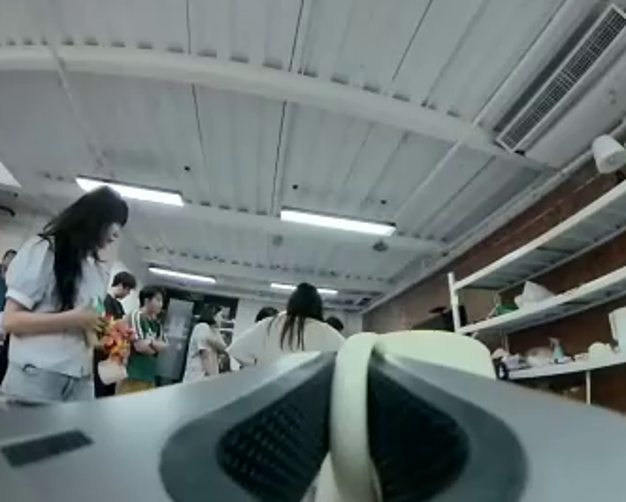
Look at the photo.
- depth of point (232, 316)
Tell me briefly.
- 5.91 m from the camera.
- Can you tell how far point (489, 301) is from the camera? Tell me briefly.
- It's 2.99 m away.
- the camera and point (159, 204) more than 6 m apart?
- no
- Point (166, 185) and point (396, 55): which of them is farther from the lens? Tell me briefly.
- Looks like point (166, 185).
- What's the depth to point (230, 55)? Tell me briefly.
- That's 1.79 m.
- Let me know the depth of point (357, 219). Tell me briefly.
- It's roughly 3.07 m from the lens.
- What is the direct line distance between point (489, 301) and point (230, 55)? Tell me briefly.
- Somewhere around 3.61 m.
